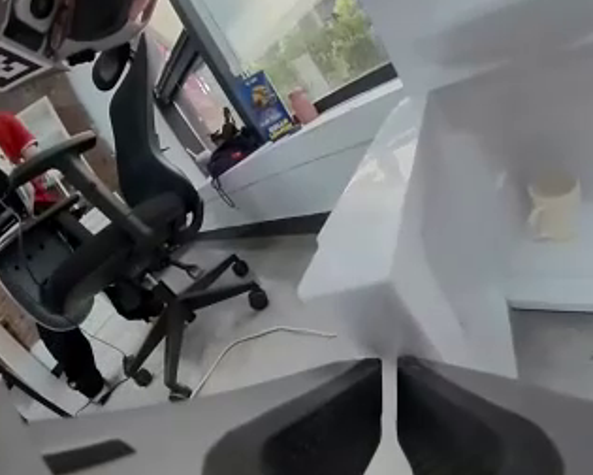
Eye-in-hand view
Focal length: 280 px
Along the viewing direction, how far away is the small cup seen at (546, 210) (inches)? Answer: 12.5 inches.
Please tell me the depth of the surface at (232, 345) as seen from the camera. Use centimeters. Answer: 94.1 centimeters.
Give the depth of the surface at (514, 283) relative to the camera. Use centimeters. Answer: 38.5 centimeters.
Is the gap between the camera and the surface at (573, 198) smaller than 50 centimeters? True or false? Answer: True.
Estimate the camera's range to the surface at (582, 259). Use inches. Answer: 11.8 inches.
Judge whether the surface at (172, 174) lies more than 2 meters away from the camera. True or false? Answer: False.
